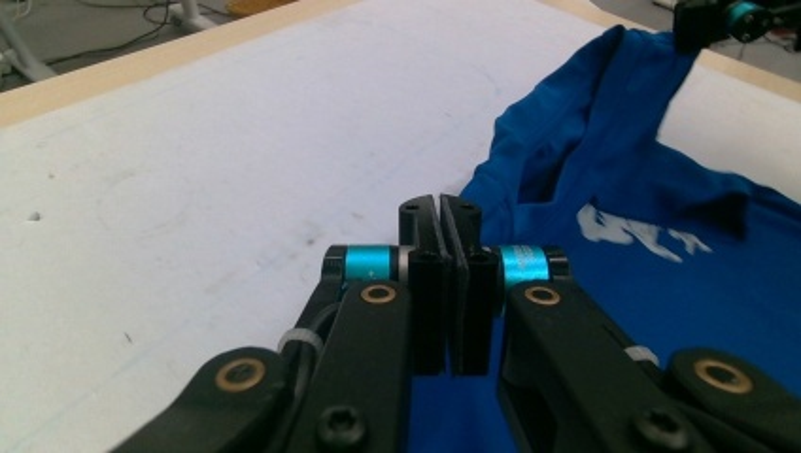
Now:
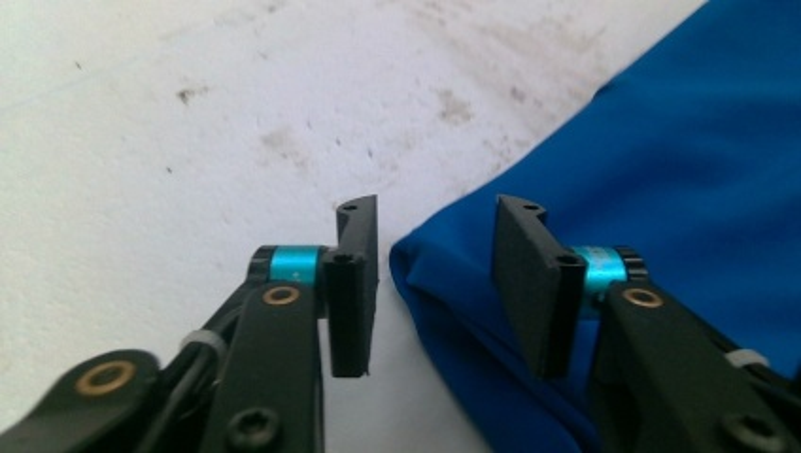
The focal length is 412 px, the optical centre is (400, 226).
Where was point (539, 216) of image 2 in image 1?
on the gripper
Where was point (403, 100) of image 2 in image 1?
hidden
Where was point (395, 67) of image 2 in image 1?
hidden
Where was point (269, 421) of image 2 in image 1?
on the gripper
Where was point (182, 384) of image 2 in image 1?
on the gripper
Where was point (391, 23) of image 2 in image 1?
hidden
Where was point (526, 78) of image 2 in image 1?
hidden
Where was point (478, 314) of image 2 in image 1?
out of view
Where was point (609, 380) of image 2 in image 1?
on the gripper
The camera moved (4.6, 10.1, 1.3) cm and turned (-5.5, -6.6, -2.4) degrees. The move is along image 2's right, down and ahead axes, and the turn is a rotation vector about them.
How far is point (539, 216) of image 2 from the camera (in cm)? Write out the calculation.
Match in image 1: it moves with the camera, so can't triangulate
Depth ≈ 9.5 cm
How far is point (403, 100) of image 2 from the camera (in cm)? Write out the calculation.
Match in image 1: hidden, so can't triangulate
Depth ≈ 17.9 cm
